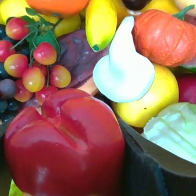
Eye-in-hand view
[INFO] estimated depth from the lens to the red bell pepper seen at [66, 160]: 9.3 cm
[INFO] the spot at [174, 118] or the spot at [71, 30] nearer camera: the spot at [174, 118]
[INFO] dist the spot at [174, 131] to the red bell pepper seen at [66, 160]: 13.7 cm
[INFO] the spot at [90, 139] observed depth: 9.7 cm
